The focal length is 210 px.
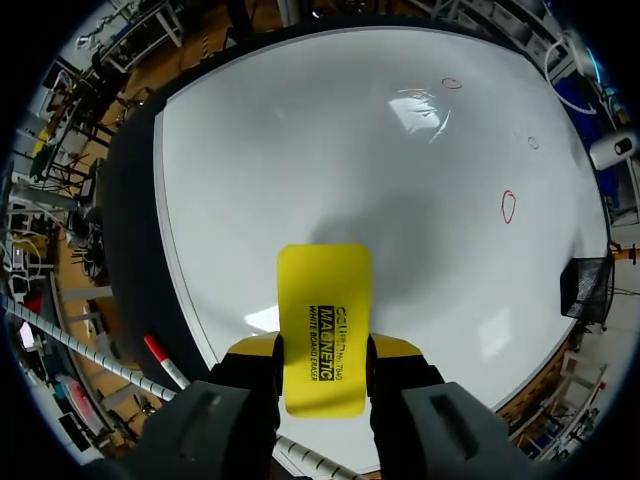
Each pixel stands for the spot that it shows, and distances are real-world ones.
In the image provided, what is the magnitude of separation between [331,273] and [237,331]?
0.409ft

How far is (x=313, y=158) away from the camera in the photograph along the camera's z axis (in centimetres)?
17.2

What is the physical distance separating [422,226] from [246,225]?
0.491ft

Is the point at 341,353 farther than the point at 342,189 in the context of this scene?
No

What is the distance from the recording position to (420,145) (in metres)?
0.17

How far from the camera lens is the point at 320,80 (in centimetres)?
17.8

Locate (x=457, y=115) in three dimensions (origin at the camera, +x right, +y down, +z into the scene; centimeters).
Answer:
(14.9, -14.6, 16.9)

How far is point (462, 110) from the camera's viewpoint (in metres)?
0.17

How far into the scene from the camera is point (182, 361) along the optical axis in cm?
17.2

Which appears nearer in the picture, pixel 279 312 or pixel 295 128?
pixel 279 312

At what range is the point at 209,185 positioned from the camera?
0.575ft

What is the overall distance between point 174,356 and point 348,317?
0.22 metres

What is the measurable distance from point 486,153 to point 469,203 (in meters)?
0.07

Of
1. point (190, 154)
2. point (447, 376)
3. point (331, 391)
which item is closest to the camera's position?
point (331, 391)

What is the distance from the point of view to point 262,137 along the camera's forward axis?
17.6 cm

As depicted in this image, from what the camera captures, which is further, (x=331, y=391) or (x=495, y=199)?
(x=495, y=199)

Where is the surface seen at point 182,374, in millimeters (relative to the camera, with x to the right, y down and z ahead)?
(-167, 152, 169)

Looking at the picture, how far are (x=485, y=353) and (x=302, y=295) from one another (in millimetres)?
212

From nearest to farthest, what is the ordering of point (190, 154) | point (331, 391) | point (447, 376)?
point (331, 391)
point (447, 376)
point (190, 154)

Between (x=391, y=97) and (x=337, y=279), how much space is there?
197mm

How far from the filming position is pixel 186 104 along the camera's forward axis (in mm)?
186

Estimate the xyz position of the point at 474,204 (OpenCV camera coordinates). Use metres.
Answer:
(0.144, -0.039, 0.163)

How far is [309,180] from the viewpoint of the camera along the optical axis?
0.561ft
